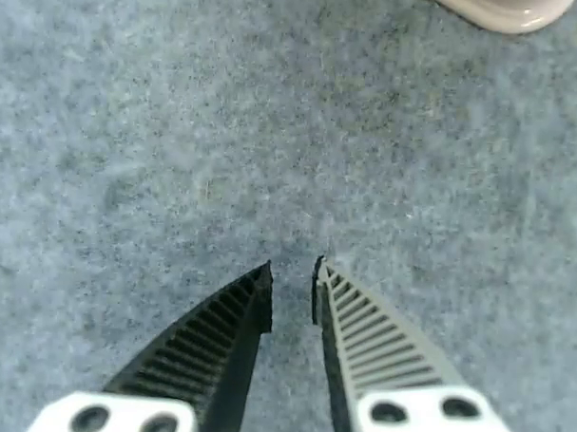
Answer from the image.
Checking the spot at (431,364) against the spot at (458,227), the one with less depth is the spot at (431,364).
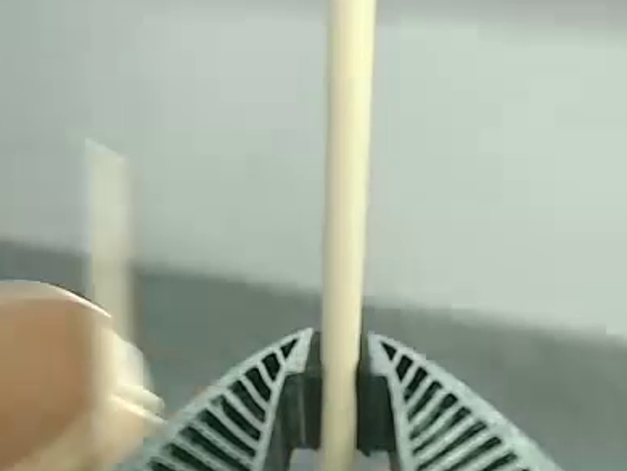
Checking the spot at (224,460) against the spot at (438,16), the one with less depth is the spot at (224,460).
